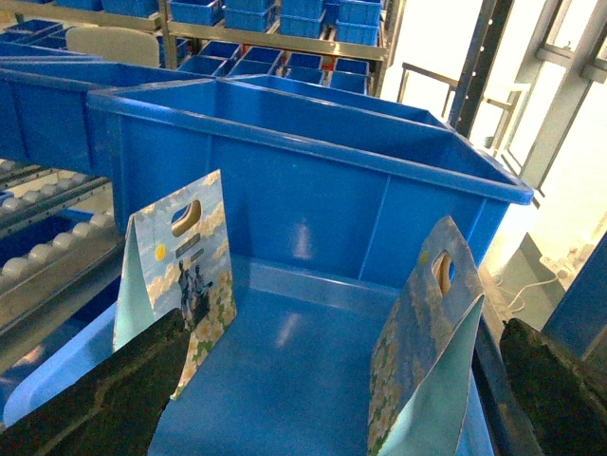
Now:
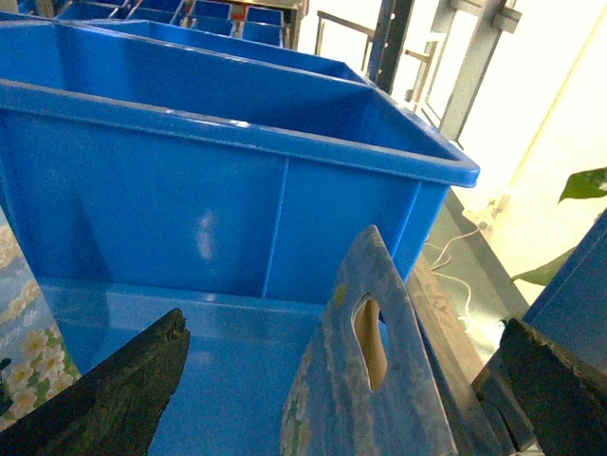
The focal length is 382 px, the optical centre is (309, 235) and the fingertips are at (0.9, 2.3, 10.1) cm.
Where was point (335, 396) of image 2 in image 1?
[417, 314]
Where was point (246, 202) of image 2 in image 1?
[354, 206]
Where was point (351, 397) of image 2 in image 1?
[429, 307]
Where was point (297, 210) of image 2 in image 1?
[391, 214]
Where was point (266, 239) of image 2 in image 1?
[366, 236]
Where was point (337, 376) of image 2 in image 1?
[420, 302]
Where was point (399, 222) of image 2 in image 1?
[469, 227]
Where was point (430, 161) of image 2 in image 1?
[493, 184]
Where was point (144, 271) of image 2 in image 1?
[274, 251]
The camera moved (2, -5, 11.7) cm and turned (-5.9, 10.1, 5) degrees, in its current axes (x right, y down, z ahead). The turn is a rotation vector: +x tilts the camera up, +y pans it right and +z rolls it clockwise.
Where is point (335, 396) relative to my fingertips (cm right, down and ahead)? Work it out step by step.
Same point in image 1: (417, 314)
Lens distortion: small
With the camera's turn undone = (417, 314) rotated by (5.9, -10.1, -5) degrees = (350, 265)
Disparity in y = 265 - 396 = -131 px
Pixels from centre = 265 - 235 = 30 px
Depth = (focal length * move down - pixels from centre * move ahead) / disparity = (382 * (-5) - 30 * 11.7) / (-131) = (-1910 - 351) / (-131) = -2261 / (-131) = 17.3 cm
Right of the camera = (x - centre x) * depth / focal length = (335 - 309) * 17.3 / 382 = 1.2 cm
Down from the camera = (y - centre y) * depth / focal length = (396 - 235) * 17.3 / 382 = 7.3 cm
Offset = (right, down, depth) - fingertips = (1.2, 7.3, 17.3) - (0.9, 2.3, 10.1) = (0.3, 5.0, 7.2) cm
If I closed now, would that point be between the fingertips? no
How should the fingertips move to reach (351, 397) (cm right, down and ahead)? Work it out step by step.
Same point in image 1: (429, 307)
Lens distortion: small
With the camera's turn undone = (429, 307) rotated by (5.9, -10.1, -5) degrees = (361, 258)
Disparity in y = 258 - 397 = -139 px
Pixels from centre = 258 - 235 = 23 px
Depth = (focal length * move down - pixels from centre * move ahead) / disparity = (382 * (-5) - 23 * 11.7) / (-139) = (-1910 - 269.1) / (-139) = -2179.1 / (-139) = 15.7 cm
Right of the camera = (x - centre x) * depth / focal length = (351 - 309) * 15.7 / 382 = 1.7 cm
Down from the camera = (y - centre y) * depth / focal length = (397 - 235) * 15.7 / 382 = 6.7 cm
Offset = (right, down, depth) - fingertips = (1.7, 6.7, 15.7) - (0.9, 2.3, 10.1) = (0.8, 4.4, 5.6) cm
If I closed now, would that point be between the fingertips? no
